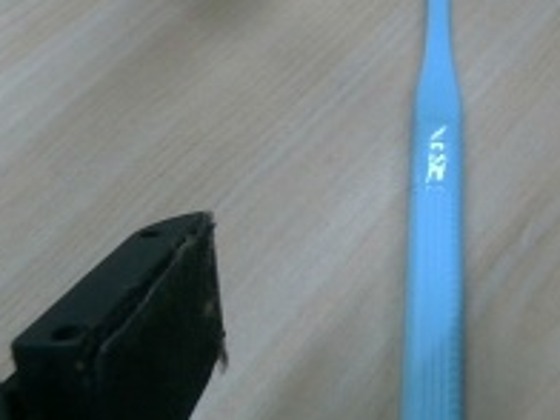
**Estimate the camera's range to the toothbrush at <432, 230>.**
134mm.

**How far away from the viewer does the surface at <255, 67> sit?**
166mm.

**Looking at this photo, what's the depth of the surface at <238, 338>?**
137mm.

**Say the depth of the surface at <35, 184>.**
160mm.

